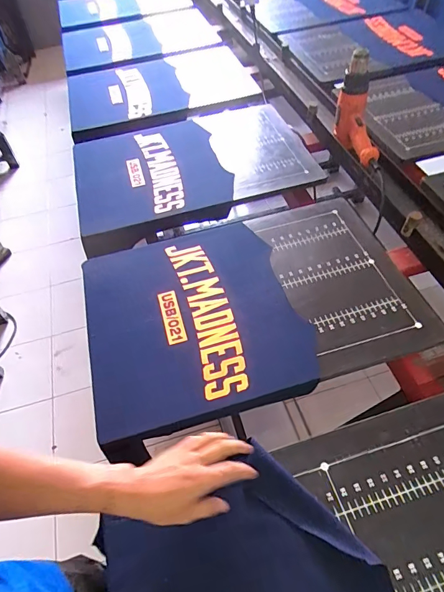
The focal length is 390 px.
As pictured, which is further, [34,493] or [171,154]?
[171,154]

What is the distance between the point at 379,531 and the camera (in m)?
0.493

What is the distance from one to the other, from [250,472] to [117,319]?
381mm

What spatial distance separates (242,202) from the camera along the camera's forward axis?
0.954 metres

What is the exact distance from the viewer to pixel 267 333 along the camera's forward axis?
2.267ft

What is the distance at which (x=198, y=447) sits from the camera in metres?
0.512

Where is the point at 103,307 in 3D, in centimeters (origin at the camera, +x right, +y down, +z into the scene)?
(-23.2, 2.3, 76.2)

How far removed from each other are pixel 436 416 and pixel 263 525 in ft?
0.999

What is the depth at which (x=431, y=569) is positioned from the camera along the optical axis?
1.534 feet

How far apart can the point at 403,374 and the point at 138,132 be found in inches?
38.52

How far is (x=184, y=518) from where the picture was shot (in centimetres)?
47.4

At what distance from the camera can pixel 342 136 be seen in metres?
0.997

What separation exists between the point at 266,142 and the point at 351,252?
1.554 feet

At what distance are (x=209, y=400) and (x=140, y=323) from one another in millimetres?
209

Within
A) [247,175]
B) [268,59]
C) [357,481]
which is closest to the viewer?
[357,481]

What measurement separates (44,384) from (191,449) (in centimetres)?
144.7

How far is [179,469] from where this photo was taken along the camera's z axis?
485 millimetres

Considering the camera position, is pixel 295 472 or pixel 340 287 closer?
pixel 295 472

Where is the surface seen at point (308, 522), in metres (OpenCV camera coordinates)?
(0.110, 0.286, 0.492)

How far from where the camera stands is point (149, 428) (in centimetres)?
60.5

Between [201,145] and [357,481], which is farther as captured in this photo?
[201,145]

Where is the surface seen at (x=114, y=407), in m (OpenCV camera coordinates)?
(-0.174, 0.181, 0.632)

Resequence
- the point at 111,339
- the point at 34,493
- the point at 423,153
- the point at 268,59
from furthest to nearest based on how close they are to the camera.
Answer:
the point at 268,59, the point at 423,153, the point at 111,339, the point at 34,493
